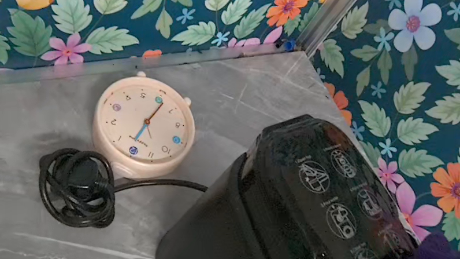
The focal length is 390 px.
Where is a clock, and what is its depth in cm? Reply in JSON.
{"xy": [141, 119], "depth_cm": 48.9}
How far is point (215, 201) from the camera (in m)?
0.33
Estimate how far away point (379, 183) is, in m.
0.30
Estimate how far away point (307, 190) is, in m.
0.27
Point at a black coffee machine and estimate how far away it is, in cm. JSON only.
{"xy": [295, 222], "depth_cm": 26.4}
